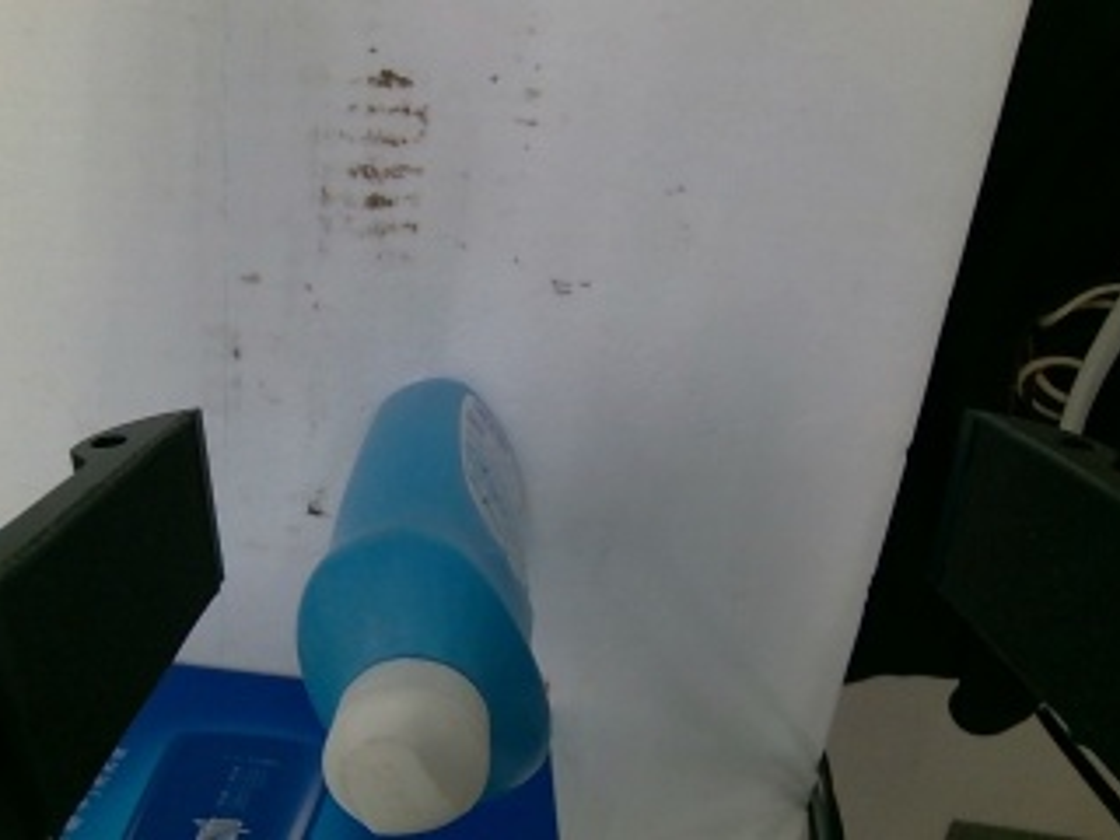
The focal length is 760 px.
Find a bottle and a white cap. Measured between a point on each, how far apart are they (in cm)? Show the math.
Bottle: at (421, 677), depth ≈ 15.2 cm
White cap: at (407, 757), depth ≈ 14.1 cm
Offset across the image ≈ 1.1 cm
Depth offset = 15.2 - 14.1 = 1.1 cm
Total distance = sqrt(offset across the image^2 + depth offset^2) = sqrt(1.1^2 + 1.1^2) = 1.6 cm
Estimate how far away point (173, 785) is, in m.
0.287
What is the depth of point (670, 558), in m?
0.343
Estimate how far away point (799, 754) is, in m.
0.375
